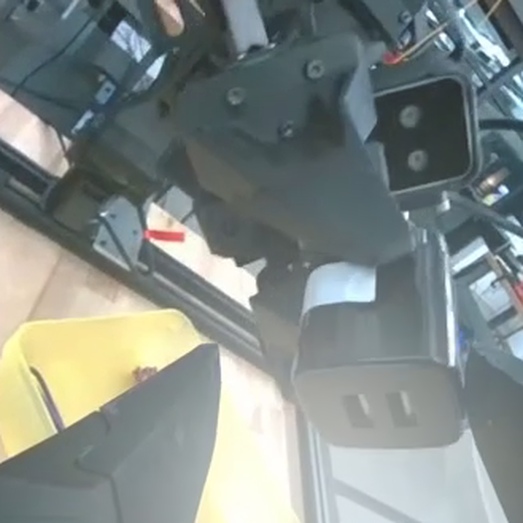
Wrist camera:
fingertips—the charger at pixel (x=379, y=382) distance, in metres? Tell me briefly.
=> Around 0.013 metres, I'd say.
